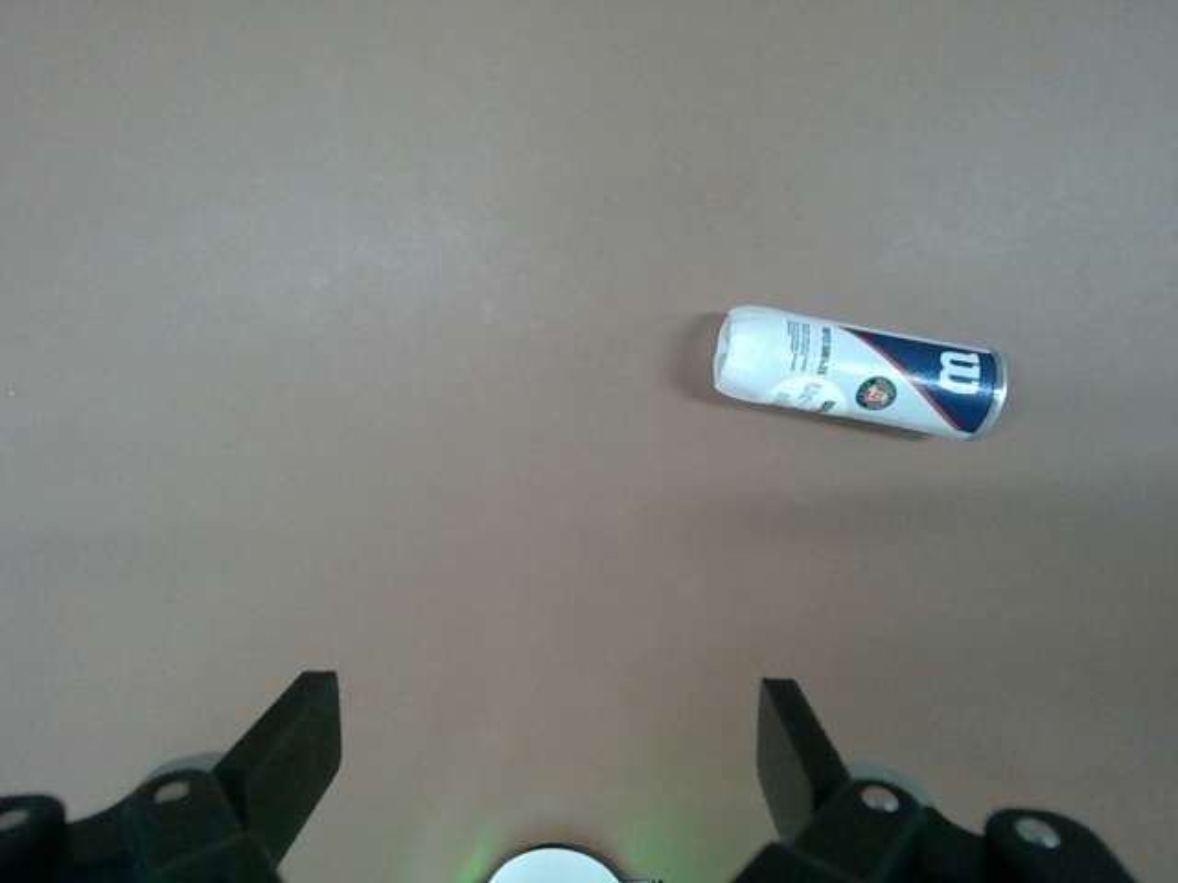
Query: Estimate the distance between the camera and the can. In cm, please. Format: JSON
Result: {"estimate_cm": 53.8}
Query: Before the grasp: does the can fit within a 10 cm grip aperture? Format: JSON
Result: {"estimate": true}
